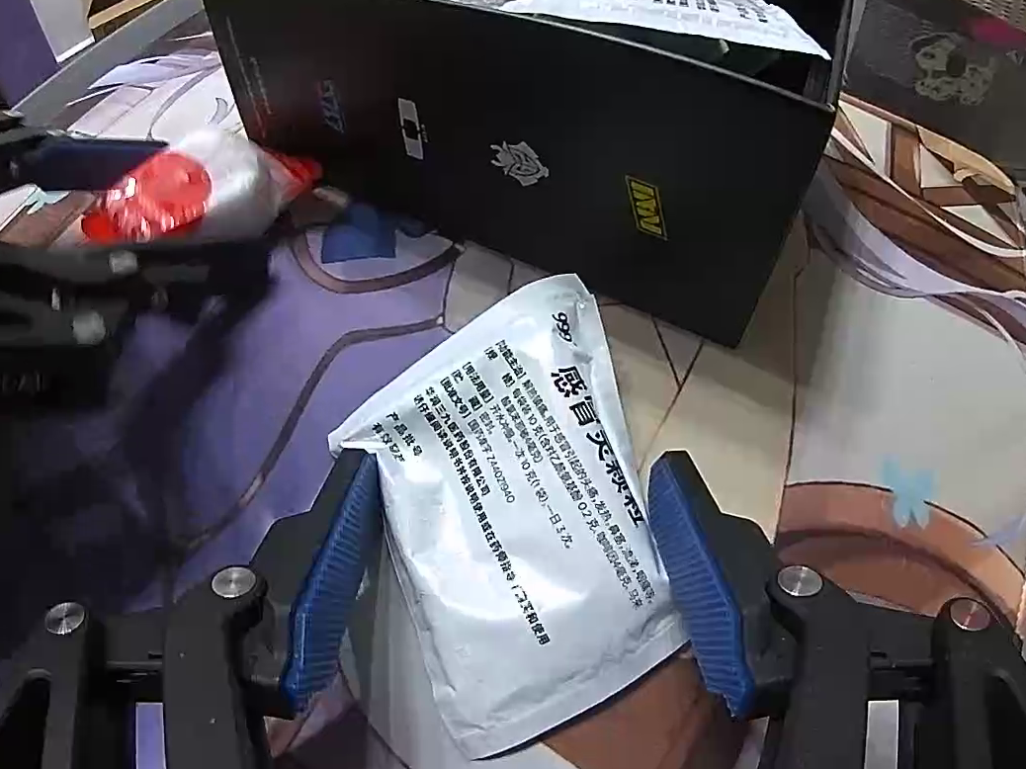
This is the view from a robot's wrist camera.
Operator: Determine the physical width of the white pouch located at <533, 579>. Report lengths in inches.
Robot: 2.0 inches.
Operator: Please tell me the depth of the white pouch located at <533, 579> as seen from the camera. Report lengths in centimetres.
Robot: 10.8 centimetres.
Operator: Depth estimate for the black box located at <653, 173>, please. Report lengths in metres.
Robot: 0.124 metres.
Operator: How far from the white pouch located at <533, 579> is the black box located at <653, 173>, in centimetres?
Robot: 8.6 centimetres.
